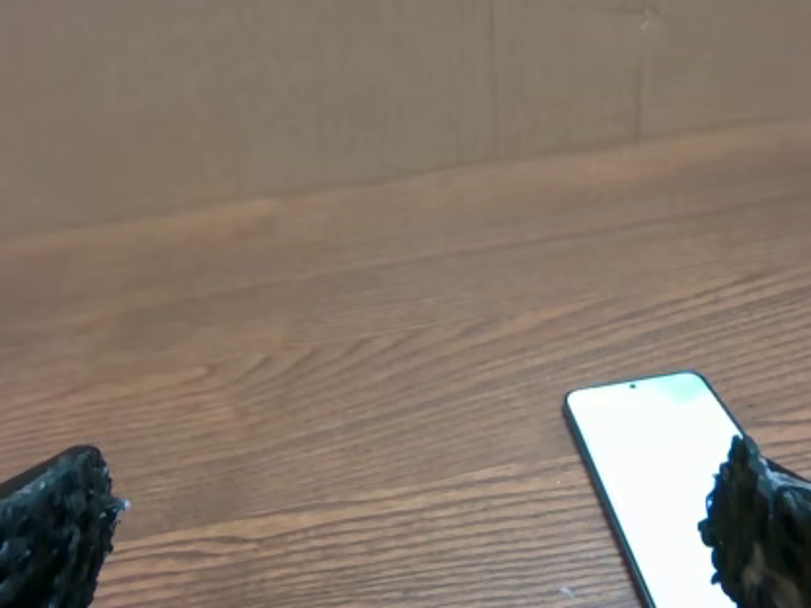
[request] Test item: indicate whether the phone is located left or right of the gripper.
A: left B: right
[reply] B
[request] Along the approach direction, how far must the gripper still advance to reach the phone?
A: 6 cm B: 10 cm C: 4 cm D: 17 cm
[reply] D
